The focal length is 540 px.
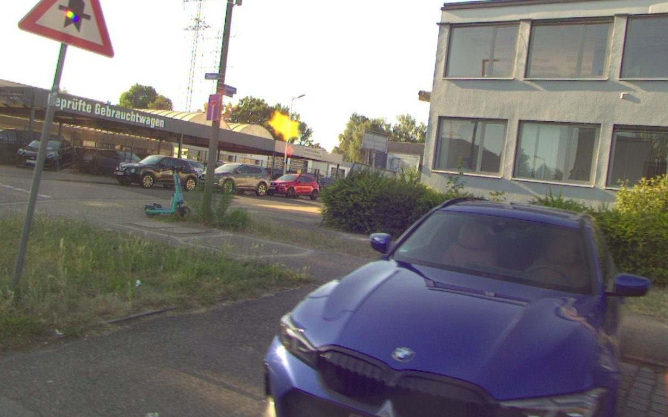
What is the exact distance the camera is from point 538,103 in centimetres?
1666

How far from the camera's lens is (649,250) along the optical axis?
400 inches

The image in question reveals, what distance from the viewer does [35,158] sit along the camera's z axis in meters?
26.3

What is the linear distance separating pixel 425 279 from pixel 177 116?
3928 cm

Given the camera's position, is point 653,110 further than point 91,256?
Yes

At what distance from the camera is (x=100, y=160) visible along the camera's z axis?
31.0 meters

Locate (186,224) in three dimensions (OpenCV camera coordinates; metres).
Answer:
(-3.31, 0.35, 12.33)

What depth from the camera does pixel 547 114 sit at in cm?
1648

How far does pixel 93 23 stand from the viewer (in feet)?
16.2

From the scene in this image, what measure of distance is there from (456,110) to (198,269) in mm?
13424

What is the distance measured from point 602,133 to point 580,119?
747 millimetres

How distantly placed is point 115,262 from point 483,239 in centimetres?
451

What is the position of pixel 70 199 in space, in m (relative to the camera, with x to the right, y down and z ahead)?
(-7.96, -0.28, 16.74)

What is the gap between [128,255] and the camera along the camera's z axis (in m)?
6.88

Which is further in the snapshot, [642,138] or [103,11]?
[642,138]

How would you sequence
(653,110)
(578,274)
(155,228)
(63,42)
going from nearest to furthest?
(578,274) < (63,42) < (155,228) < (653,110)

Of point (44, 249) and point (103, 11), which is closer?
point (103, 11)

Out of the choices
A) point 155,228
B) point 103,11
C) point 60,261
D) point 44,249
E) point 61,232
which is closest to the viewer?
point 103,11

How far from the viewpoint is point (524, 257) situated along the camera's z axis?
16.3ft

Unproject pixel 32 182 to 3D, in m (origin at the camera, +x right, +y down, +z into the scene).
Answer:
(-11.65, -0.95, 21.47)

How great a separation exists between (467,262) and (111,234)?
6.74 meters

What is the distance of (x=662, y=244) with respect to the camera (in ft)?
33.2

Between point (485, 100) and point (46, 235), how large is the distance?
13.9m
